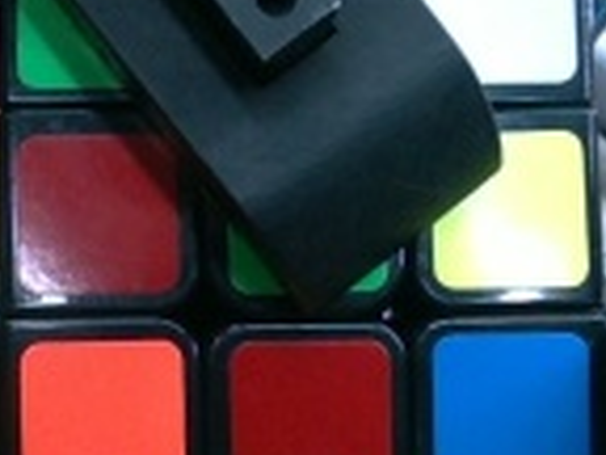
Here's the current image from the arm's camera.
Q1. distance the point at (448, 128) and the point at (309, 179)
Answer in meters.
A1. Straight-line distance, the point at (448, 128) to the point at (309, 179): 0.011 meters.

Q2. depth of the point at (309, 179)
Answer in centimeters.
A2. The range from the camera to the point at (309, 179) is 6.2 centimeters.

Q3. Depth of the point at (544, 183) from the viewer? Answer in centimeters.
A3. Looking through the camera, the point at (544, 183) is about 9.0 centimeters away.

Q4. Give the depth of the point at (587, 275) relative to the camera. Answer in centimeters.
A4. The point at (587, 275) has a depth from the camera of 8.9 centimeters.

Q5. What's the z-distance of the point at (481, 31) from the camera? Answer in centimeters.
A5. The distance from the camera to the point at (481, 31) is 9.0 centimeters.

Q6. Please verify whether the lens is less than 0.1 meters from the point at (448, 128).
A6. yes

